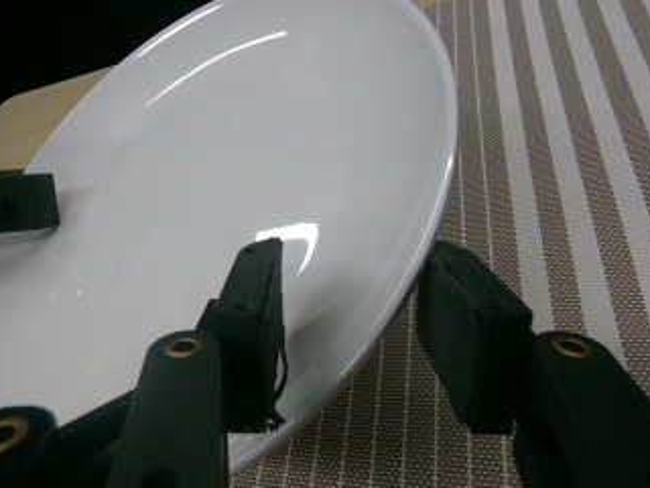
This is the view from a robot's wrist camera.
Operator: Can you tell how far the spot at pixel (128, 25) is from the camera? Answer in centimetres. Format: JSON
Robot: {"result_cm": 147.3}
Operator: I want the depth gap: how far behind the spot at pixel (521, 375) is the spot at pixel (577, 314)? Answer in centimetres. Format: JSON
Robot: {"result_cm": 11.9}
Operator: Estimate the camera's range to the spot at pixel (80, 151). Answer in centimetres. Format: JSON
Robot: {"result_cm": 20.5}
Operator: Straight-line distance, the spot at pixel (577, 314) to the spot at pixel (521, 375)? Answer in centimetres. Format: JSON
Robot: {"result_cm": 14.2}
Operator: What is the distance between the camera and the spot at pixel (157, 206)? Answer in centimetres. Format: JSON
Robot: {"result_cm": 18.4}
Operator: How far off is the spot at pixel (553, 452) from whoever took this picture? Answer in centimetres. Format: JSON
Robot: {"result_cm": 6.4}
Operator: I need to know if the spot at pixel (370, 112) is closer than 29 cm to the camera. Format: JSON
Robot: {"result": true}
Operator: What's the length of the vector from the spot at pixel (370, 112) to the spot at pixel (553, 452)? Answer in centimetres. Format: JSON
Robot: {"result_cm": 10.9}
